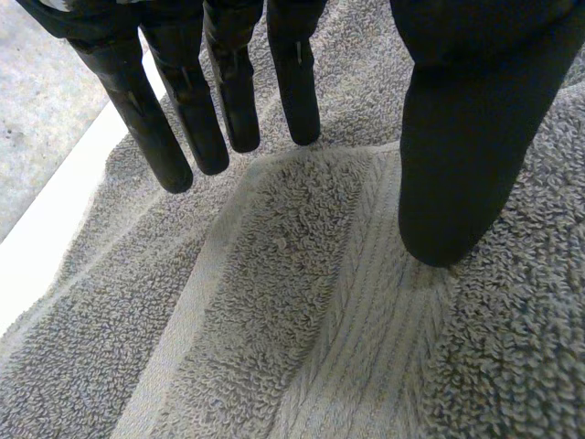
farthest of pixel (x=5, y=286) and pixel (x=63, y=78): Pixel (x=63, y=78).
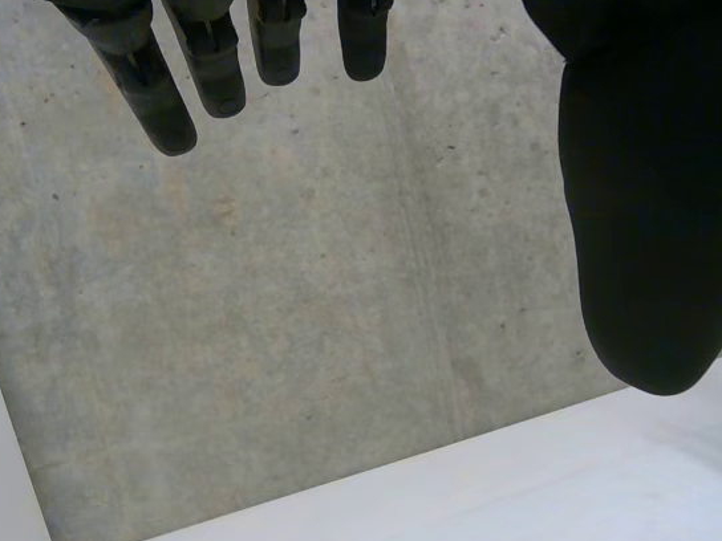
farthest of pixel (x=660, y=458) and pixel (x=421, y=332): Pixel (x=421, y=332).
